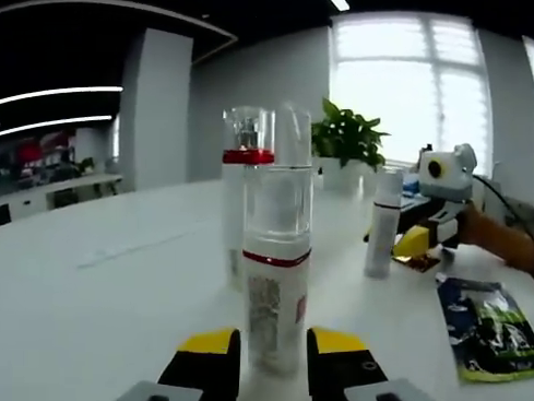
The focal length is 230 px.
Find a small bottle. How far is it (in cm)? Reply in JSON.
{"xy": [280, 190], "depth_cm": 9.1}
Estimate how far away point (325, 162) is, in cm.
85.5
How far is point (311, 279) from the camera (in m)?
0.239
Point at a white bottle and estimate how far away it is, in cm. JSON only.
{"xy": [248, 125], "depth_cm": 18.2}
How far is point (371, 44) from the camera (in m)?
1.716
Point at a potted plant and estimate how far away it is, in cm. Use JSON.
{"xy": [345, 139], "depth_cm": 82.2}
